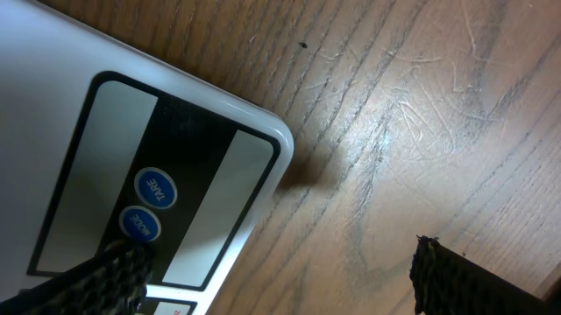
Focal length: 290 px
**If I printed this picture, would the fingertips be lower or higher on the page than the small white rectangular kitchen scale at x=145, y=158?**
lower

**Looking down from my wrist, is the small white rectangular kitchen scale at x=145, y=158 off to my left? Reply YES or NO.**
YES

